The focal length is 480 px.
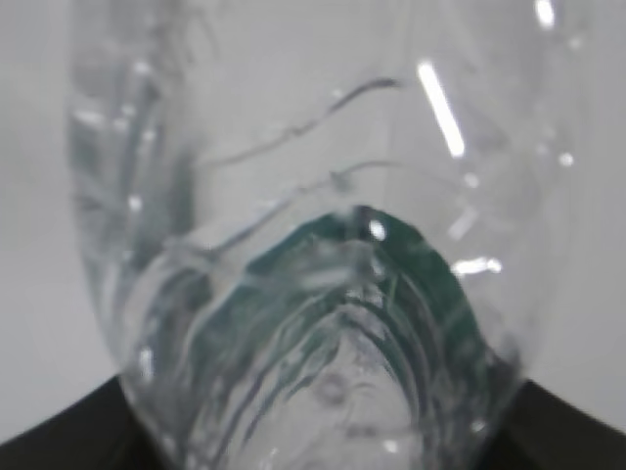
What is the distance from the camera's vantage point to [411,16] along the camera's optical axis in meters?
0.341

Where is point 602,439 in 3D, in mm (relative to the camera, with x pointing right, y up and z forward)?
(39, -30, 65)

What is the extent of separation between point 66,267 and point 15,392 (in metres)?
0.091

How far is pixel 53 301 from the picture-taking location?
32.2 centimetres

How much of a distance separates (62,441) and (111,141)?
0.261m

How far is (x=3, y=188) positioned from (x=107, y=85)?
82 millimetres

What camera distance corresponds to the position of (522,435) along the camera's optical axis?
0.066m

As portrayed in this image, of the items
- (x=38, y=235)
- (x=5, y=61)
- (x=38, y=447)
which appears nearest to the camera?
(x=38, y=447)

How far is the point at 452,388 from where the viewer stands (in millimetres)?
92

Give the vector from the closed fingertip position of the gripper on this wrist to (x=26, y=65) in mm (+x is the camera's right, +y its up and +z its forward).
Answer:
(-147, 103, 128)

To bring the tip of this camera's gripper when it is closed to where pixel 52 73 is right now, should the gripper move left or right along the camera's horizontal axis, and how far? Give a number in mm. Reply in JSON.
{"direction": "left", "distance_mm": 141}

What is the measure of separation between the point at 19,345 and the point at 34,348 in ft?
0.043

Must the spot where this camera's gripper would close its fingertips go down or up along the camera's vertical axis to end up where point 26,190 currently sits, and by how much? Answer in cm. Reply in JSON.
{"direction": "up", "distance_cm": 4.1}

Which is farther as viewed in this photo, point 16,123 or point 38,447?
point 16,123

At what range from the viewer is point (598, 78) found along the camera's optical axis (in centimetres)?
33.3

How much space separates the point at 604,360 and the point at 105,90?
1.182ft

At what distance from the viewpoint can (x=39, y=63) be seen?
25.4 centimetres

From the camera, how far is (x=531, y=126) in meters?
0.342

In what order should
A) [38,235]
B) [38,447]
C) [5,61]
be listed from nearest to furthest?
[38,447] < [5,61] < [38,235]

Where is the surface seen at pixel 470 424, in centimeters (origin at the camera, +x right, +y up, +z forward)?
(2.6, -3.5, 8.1)

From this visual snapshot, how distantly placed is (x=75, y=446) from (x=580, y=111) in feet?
1.201

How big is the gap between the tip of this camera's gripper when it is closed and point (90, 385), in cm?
33.7

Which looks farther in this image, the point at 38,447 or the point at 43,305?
the point at 43,305

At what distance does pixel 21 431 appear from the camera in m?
0.340

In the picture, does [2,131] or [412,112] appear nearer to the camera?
[2,131]

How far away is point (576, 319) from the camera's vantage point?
0.324 metres

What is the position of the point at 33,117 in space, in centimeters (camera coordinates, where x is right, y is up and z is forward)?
(-15.3, 5.4, 26.3)
